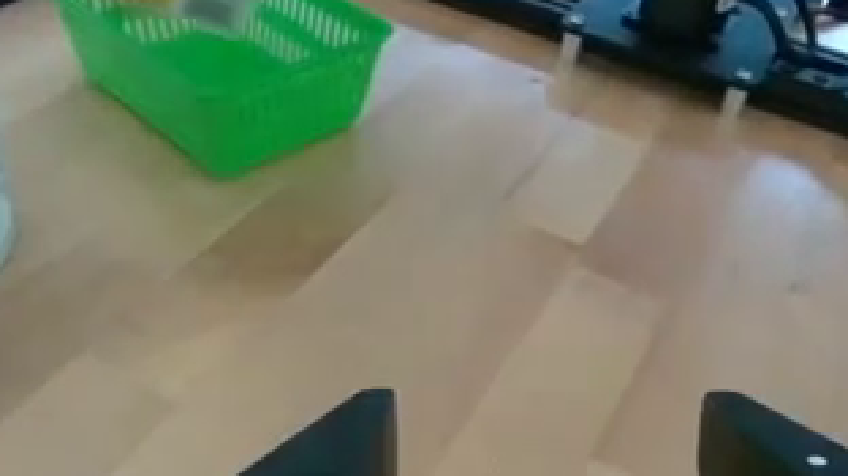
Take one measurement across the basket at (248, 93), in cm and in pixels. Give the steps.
Physical size: about 14.8 cm
Edges: (80, 60), (370, 78)
Size in pixels = sqrt((370 - 80)^2 + (78 - 60)^2) = 291 px
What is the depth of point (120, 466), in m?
0.30
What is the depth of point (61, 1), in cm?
42.8
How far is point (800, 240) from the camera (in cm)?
44.0
